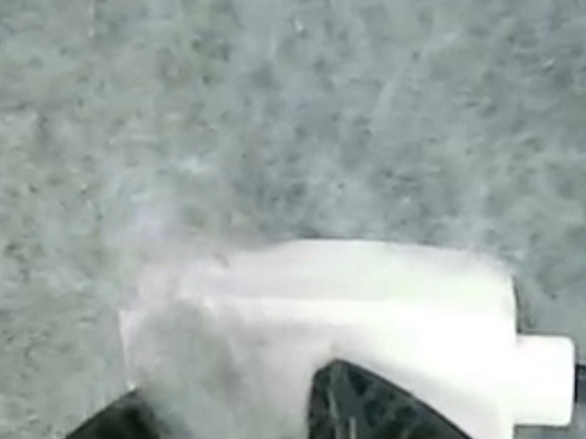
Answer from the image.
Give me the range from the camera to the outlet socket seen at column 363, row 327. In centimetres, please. 12.7 cm
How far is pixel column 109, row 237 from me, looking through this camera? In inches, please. 5.5 in
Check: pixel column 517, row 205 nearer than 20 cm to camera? Yes
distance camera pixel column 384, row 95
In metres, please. 0.121 m
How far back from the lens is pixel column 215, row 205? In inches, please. 5.3 in
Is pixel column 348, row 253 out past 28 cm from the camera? No
